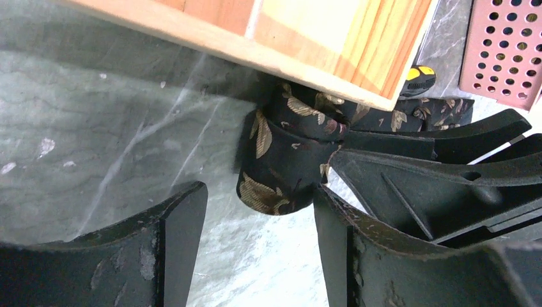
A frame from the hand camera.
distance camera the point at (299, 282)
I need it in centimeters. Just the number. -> 28.2
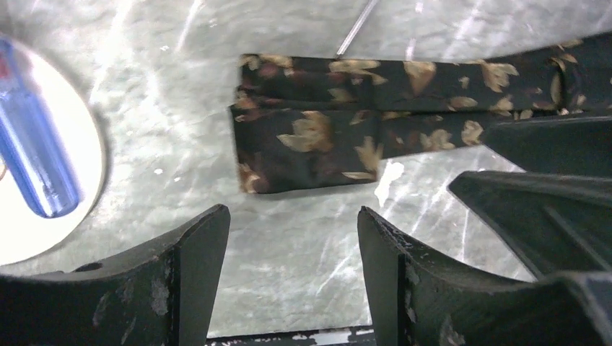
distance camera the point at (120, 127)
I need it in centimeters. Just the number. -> 16.9
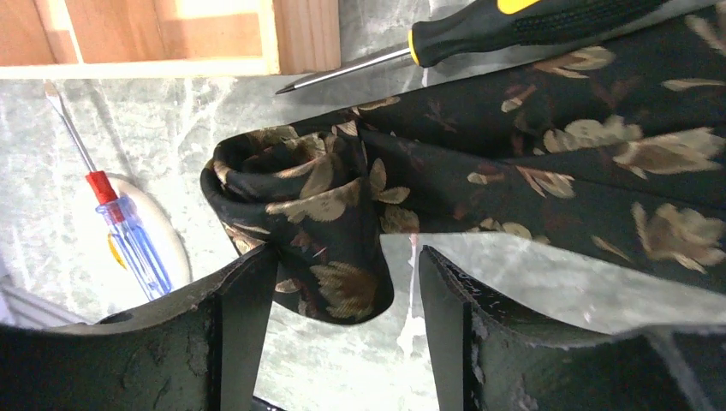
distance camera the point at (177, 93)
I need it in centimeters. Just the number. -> 22.2
